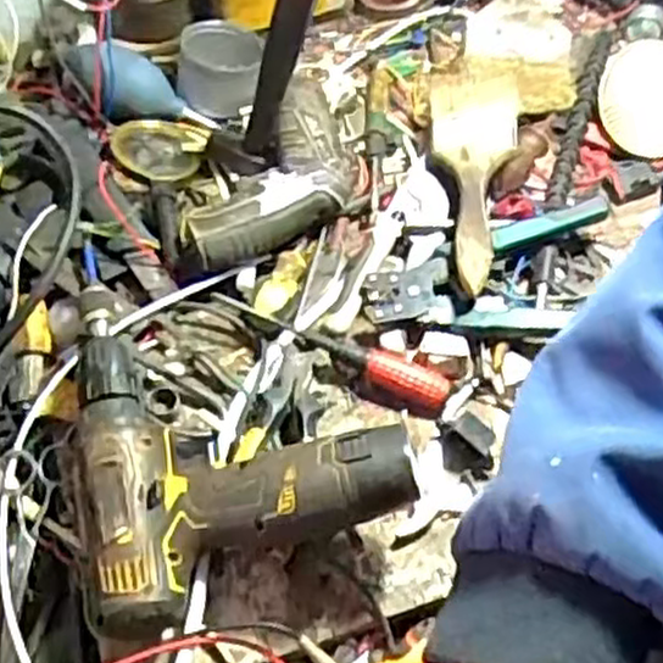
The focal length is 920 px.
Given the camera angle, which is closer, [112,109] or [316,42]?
[112,109]

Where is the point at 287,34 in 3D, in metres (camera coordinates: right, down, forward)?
(-0.029, -0.193, 0.605)

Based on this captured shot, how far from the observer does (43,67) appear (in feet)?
2.640

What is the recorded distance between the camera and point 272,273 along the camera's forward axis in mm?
662

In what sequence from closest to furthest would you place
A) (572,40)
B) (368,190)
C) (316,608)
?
(316,608) < (368,190) < (572,40)

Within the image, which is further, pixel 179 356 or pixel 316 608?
pixel 179 356

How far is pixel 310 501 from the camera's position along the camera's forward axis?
495mm

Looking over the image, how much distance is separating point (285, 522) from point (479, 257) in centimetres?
23.3

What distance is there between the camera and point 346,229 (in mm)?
690

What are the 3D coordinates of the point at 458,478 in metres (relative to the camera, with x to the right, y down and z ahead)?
(0.081, 0.093, 0.584)

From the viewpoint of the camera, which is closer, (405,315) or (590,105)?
(405,315)

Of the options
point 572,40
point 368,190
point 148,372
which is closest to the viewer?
point 148,372

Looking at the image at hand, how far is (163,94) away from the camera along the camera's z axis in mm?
755

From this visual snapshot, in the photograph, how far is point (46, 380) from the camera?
0.609m

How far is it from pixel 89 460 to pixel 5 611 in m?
0.106

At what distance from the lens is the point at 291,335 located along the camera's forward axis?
626 mm

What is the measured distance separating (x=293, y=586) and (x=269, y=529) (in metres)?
0.058

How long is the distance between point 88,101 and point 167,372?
25.1 cm

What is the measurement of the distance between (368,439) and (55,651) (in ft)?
0.737

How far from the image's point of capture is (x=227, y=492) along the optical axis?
1.672 feet

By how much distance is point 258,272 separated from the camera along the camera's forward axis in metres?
0.668

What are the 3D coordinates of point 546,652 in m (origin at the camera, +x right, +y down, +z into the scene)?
(0.072, 0.108, 0.309)

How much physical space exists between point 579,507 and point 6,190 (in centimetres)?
55.9
